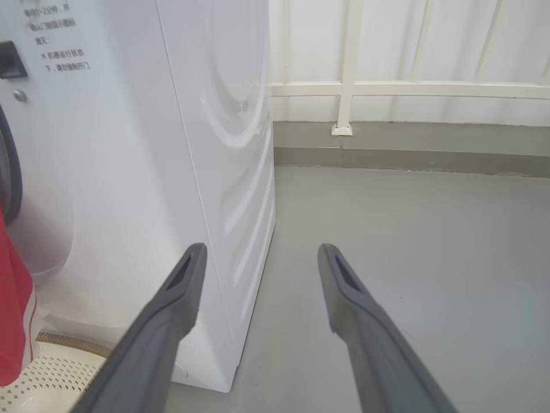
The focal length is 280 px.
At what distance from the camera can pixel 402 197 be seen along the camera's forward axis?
0.804 metres

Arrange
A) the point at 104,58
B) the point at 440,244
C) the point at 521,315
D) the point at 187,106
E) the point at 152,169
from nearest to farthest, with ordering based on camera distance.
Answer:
the point at 104,58 → the point at 152,169 → the point at 187,106 → the point at 521,315 → the point at 440,244

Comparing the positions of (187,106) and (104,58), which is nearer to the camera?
(104,58)

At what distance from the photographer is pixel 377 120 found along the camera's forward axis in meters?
1.074

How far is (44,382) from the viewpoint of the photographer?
386 mm

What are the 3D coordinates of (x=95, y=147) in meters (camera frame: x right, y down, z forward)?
(-0.114, -0.038, 0.168)

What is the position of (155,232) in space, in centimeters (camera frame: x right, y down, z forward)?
(-9.0, 1.9, 20.5)

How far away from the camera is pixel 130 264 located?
0.770 ft

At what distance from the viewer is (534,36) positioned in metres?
0.808

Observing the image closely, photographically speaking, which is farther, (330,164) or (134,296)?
(330,164)

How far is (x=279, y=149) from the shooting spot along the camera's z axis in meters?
0.946

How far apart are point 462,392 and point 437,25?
0.927 meters

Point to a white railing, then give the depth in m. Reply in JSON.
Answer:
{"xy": [345, 86], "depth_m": 0.895}

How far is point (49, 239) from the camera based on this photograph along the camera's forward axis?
0.859ft

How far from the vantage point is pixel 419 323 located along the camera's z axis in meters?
0.500

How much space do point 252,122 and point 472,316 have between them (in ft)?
1.661

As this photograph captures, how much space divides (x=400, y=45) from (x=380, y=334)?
1027 millimetres

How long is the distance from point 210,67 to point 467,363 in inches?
21.58
